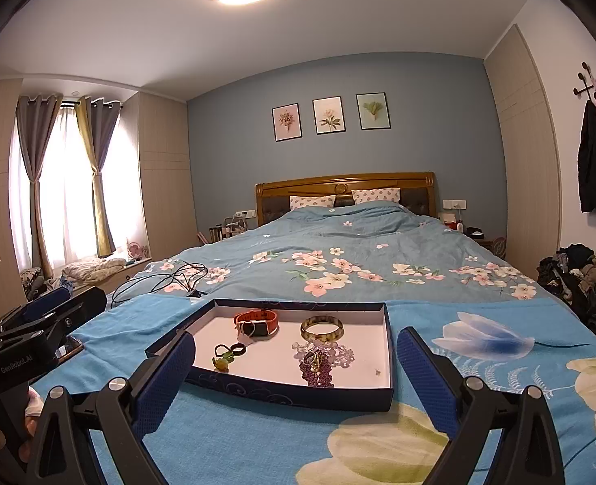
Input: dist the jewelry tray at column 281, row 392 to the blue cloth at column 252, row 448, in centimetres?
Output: 6.4
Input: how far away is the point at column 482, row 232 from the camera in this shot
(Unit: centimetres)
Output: 201.2
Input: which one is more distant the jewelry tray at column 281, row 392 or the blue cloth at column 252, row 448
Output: jewelry tray
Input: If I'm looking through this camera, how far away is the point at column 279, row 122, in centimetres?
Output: 244.5
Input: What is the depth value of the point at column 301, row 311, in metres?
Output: 0.386
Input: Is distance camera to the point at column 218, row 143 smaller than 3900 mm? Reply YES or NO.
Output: YES
